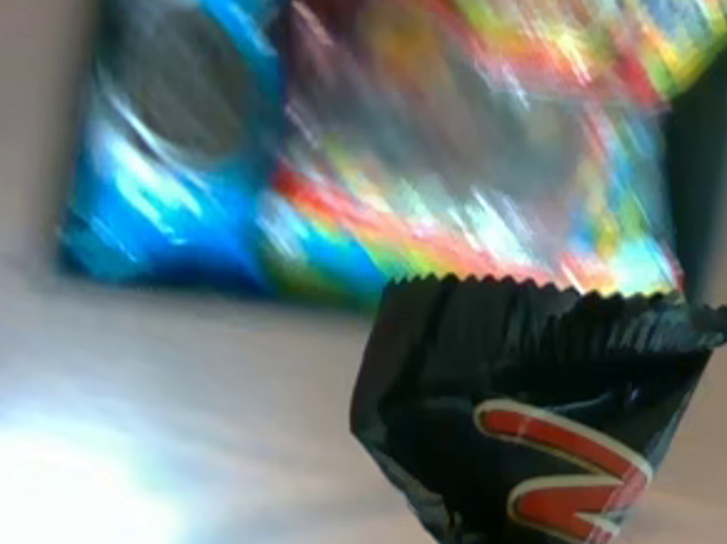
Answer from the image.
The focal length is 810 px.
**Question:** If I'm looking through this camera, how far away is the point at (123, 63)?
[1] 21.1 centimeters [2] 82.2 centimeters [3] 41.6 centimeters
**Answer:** 1

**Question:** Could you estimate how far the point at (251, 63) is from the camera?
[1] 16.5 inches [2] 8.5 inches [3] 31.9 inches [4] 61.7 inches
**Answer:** 2

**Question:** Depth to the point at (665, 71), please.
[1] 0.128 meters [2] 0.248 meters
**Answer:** 2

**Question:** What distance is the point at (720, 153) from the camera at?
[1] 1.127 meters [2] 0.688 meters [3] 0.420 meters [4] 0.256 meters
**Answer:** 4

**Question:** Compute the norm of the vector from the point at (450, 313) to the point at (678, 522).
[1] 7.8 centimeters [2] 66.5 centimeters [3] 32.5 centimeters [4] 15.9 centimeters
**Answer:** 3

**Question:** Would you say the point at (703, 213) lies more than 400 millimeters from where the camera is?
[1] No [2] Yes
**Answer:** 1

